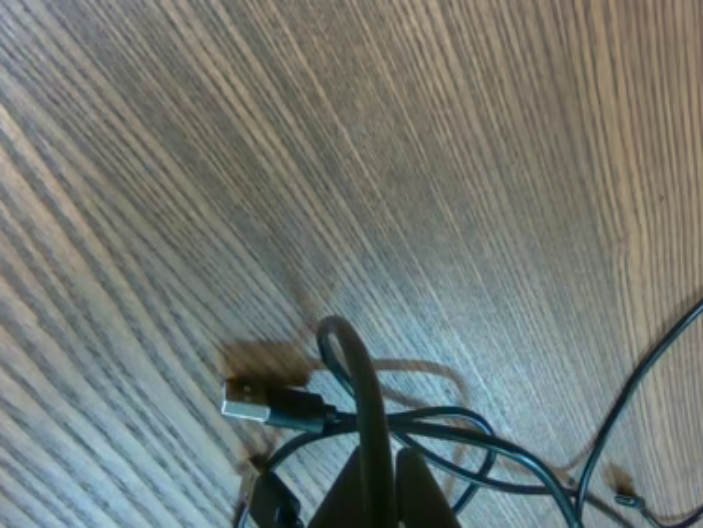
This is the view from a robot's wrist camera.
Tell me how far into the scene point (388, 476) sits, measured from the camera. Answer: The depth of point (388, 476) is 0.078 m.
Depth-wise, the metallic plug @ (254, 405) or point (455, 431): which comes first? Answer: Of the metallic plug @ (254, 405) and point (455, 431), the one in front from the camera's view is the metallic plug @ (254, 405).
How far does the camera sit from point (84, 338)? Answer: Seen from the camera, point (84, 338) lies at a depth of 0.158 m.
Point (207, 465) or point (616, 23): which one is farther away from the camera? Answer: Between point (207, 465) and point (616, 23), the greater distance from the camera belongs to point (207, 465).
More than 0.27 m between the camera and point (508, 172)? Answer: no
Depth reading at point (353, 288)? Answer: Point (353, 288) is at a depth of 0.173 m.
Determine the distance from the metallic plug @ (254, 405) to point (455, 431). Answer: Point (455, 431) lies at a distance from the metallic plug @ (254, 405) of about 0.074 m.
